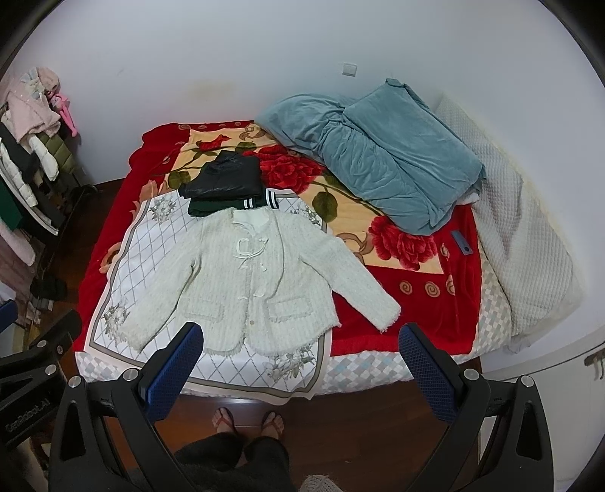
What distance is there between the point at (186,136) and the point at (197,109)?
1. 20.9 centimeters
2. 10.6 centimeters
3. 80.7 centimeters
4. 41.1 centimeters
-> 1.
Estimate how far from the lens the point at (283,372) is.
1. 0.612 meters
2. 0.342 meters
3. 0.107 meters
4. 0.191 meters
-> 1.
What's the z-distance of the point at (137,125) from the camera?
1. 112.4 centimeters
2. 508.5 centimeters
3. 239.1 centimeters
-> 1.
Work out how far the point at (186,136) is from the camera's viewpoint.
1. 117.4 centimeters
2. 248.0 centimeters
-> 1.
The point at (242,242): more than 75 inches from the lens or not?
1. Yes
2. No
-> 2.
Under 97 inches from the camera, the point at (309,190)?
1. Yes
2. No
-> 1.
